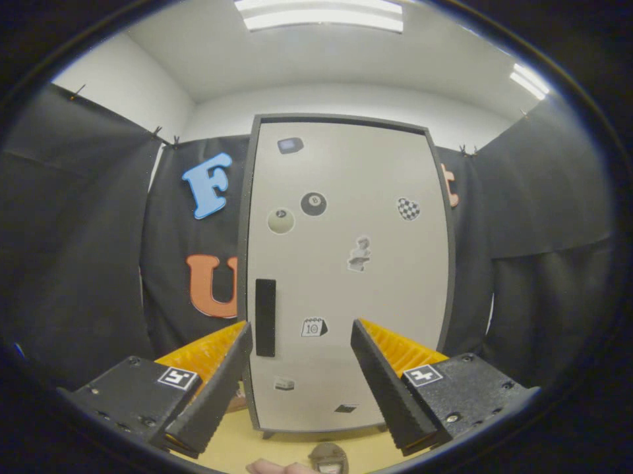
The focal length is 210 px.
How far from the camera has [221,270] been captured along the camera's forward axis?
83.6cm

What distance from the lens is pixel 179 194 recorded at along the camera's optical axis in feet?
2.96

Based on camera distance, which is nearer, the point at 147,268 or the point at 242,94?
the point at 147,268

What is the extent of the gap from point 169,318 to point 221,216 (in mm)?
621

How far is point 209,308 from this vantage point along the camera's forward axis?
787mm

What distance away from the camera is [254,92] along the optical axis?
140.0 cm

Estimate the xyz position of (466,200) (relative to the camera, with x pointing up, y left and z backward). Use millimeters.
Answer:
(241, -878, -980)

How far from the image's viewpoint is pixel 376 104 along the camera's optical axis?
126.8cm

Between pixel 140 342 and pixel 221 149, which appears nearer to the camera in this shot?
pixel 140 342

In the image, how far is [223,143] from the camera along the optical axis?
97.8cm

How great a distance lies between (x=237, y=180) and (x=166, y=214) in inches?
16.15

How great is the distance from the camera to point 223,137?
99.1 cm

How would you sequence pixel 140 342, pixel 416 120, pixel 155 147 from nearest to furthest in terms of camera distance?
pixel 140 342
pixel 155 147
pixel 416 120

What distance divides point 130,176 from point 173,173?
0.26 metres

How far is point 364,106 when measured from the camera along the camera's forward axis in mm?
1265

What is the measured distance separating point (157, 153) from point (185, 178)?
29.9cm

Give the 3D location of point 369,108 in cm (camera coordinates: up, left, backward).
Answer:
(108.2, -42.4, -125.6)

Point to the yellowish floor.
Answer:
[235, 451]
